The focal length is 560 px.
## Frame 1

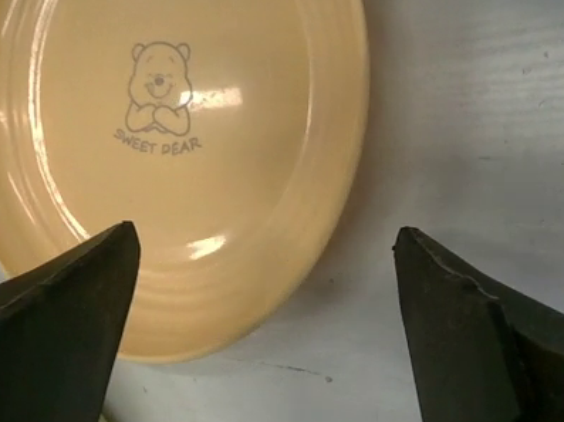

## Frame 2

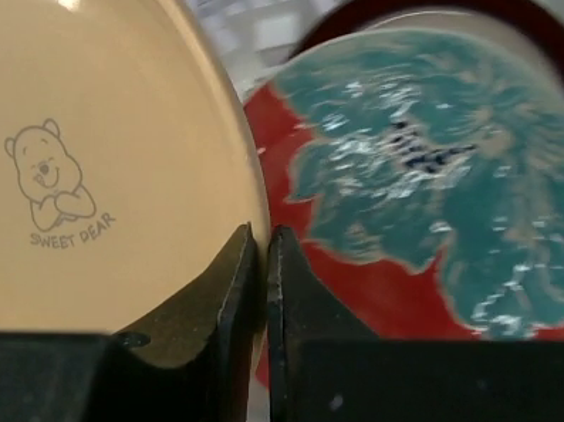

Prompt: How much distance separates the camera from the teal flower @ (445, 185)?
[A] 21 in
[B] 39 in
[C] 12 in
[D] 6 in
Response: C

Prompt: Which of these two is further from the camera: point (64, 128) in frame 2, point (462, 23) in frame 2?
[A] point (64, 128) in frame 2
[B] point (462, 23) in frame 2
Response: B

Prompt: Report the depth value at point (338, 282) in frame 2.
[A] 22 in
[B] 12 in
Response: B

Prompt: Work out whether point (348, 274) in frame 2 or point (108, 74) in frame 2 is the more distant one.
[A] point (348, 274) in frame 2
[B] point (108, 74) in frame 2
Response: A

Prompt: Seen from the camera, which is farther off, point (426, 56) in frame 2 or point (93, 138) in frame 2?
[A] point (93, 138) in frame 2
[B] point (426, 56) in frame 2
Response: B

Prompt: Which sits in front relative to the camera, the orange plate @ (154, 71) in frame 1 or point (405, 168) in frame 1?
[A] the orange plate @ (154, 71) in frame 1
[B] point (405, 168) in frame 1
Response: B

